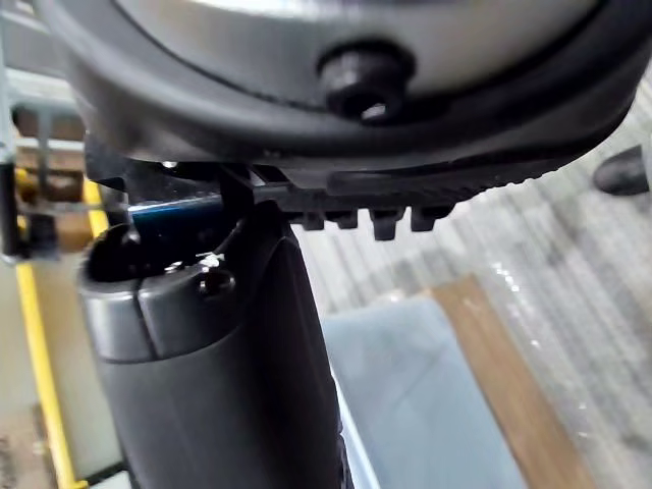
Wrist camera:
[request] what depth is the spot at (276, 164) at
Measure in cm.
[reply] 7.2 cm
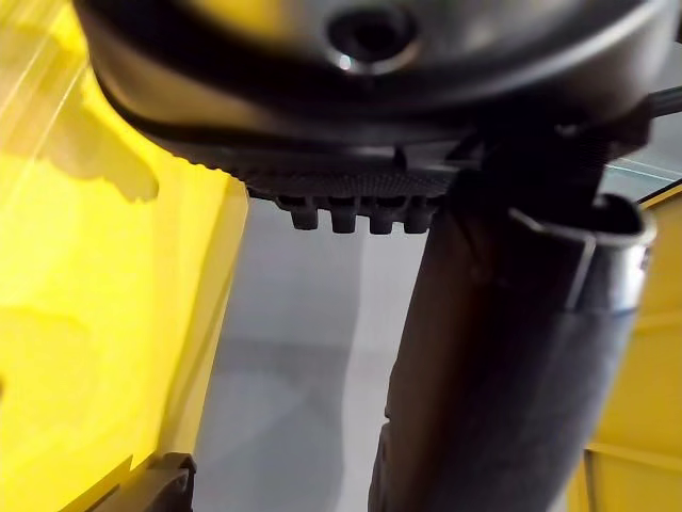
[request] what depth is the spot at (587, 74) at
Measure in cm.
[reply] 4.6 cm
